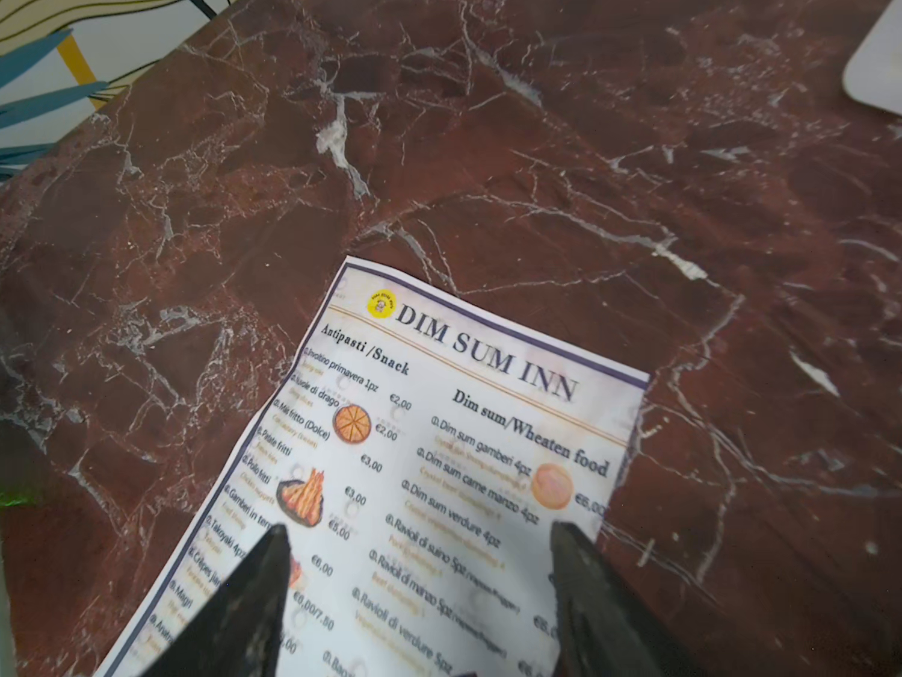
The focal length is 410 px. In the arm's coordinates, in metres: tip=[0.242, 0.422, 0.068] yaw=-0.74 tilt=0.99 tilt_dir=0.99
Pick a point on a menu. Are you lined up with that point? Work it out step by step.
Menu: at (442, 429)
Where the gripper would land, going straight down: (457, 548)
Error right in the picture ≈ -0.005 m
Error up in the picture ≈ 0.039 m
Picture right, in the arm's axes = (cos(yaw), sin(yaw)) = (cos(-0.74), sin(-0.74)) = (0.738, -0.674)
Picture up, in the arm's axes = (-sin(yaw), cos(yaw)) = (0.674, 0.738)
Move = error right * picture right + error up * picture up = -0.005 * (0.738, -0.674) + 0.039 * (0.674, 0.738) = (0.023, 0.032) m
Target = tip + move = (0.242, 0.422) + (0.023, 0.032) = (0.265, 0.454) m
Length of the move = sqrt(0.023^2 + 0.032^2) = 0.039 m
Lined up (within 0.02 m)? 0.039 >= 0.02, so no
